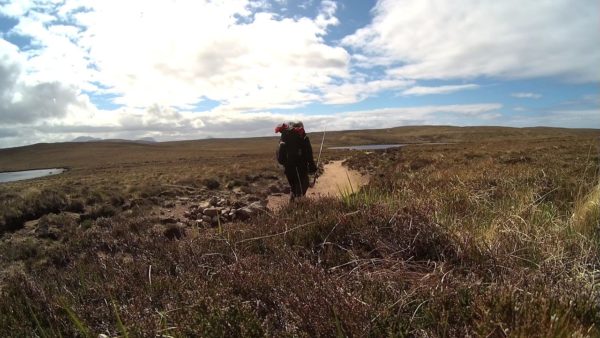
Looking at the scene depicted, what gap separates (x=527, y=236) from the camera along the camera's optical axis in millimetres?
3113

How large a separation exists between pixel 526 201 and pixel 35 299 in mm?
5157

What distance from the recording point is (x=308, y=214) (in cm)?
461

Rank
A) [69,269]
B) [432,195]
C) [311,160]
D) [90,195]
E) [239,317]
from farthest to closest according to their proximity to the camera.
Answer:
[90,195] > [311,160] > [432,195] > [69,269] > [239,317]

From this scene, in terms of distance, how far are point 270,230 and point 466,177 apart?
5706mm

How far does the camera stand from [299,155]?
8.39 m

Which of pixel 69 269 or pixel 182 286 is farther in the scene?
pixel 69 269

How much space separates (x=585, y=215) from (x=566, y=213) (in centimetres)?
56

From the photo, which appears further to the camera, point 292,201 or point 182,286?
point 292,201

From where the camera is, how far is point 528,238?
10.5ft

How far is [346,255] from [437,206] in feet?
4.99

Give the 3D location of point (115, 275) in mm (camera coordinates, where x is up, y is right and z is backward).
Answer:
(-918, -1590, -3342)

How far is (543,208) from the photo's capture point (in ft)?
14.7

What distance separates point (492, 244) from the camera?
3.06 metres

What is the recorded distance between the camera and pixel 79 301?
3.01 m

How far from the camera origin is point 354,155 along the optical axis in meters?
37.3

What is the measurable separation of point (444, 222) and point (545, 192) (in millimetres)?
2996

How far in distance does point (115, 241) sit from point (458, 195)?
15.6ft

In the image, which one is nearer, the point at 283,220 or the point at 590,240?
the point at 590,240

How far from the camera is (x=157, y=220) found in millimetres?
9625

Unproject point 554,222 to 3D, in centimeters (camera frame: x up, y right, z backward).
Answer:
(-51, 242, -369)

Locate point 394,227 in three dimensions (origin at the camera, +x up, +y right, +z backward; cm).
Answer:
(-54, 87, -359)

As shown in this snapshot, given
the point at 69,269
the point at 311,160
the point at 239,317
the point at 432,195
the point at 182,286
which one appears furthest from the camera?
the point at 311,160
